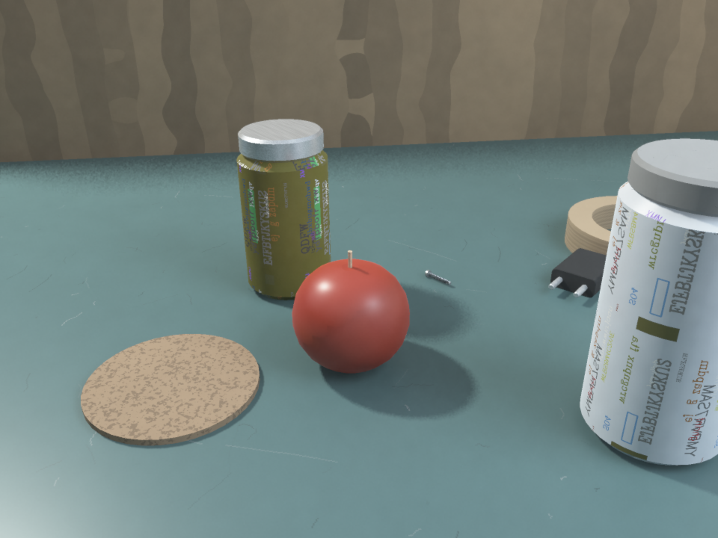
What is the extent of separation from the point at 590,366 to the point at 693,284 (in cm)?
8.0

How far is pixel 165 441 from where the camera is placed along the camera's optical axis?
0.347 meters

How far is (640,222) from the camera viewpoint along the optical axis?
0.288 m

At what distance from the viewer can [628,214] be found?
0.968 feet

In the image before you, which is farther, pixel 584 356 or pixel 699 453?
pixel 584 356

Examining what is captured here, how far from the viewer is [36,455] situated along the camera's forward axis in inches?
13.45

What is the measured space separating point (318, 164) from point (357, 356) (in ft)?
0.465

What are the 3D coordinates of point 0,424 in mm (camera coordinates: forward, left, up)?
(364, 198, -86)

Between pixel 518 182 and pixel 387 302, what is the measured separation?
379 millimetres

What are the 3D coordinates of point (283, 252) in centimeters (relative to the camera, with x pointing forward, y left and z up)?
(45.8, 5.2, 1.2)

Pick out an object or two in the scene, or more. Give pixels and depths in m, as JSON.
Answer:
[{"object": "coaster", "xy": [170, 389], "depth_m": 0.383}, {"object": "jar", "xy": [283, 204], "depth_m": 0.442}]

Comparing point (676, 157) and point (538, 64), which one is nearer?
point (676, 157)

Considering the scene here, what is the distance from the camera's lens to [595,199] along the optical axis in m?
0.592

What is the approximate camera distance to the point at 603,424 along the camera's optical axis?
337 millimetres

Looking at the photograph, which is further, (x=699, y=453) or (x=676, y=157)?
(x=699, y=453)

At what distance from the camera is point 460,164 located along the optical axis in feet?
2.482

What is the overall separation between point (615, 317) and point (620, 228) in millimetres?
43

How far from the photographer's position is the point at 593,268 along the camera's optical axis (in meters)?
0.490
